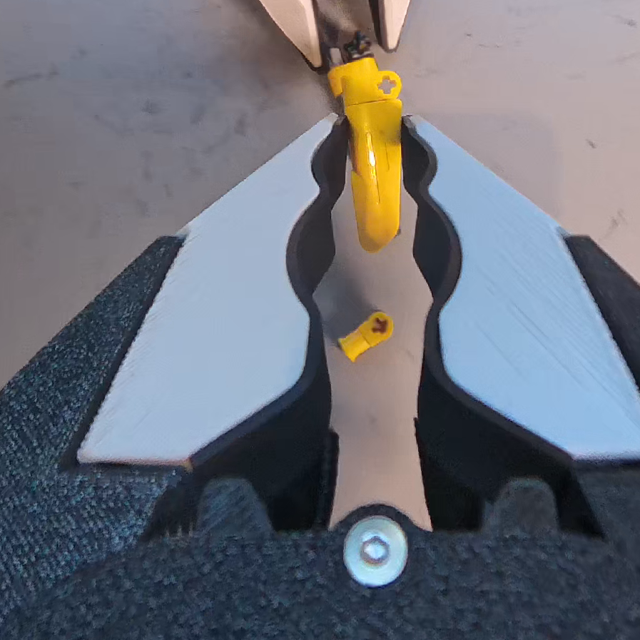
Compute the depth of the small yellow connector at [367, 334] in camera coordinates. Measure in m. 0.164 meters from the camera.
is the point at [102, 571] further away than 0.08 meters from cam No.
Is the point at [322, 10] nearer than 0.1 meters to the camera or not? No.
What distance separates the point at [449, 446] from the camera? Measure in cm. The depth is 8.0 centimeters.
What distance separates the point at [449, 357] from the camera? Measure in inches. Estimated at 3.0 inches.
